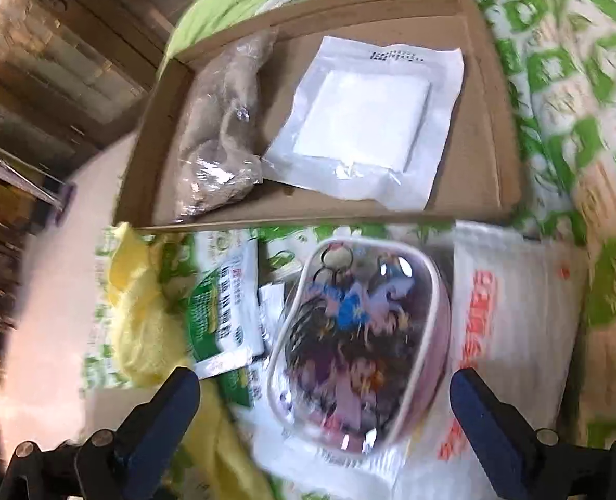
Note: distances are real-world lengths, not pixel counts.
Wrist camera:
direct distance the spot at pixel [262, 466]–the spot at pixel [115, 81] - 1564 millimetres
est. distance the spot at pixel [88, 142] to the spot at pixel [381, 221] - 1972 millimetres
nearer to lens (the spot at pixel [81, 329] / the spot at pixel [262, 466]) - the spot at pixel [262, 466]
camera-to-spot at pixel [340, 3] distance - 215 millimetres
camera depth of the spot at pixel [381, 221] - 155 millimetres
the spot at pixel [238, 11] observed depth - 302 millimetres
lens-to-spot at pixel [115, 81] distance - 1110 millimetres
